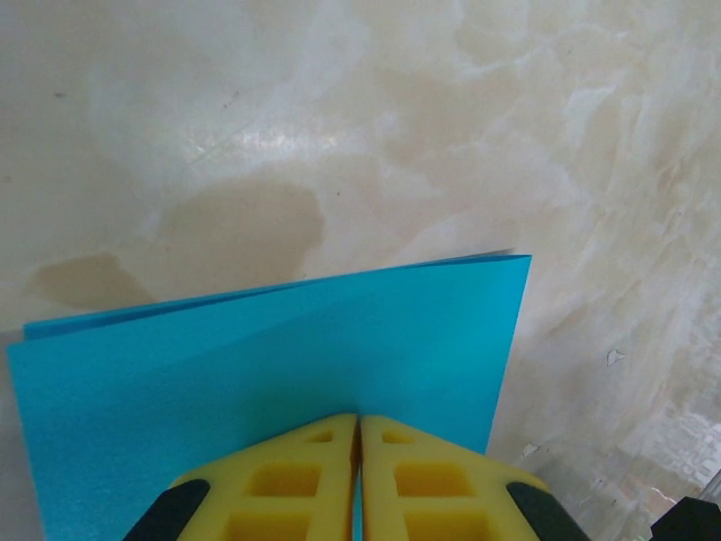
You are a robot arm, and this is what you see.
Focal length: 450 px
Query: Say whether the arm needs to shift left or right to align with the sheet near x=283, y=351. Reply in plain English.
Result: In the photo, the sheet near x=283, y=351 is found to the left of the gripper.
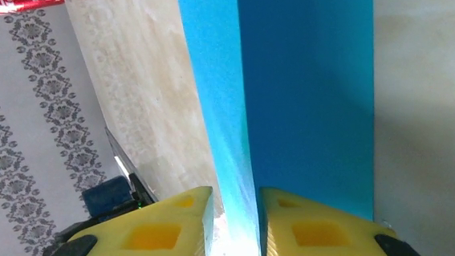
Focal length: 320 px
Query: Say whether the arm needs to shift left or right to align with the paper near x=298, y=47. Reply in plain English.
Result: In the photo, the paper near x=298, y=47 is found to the right of the gripper.
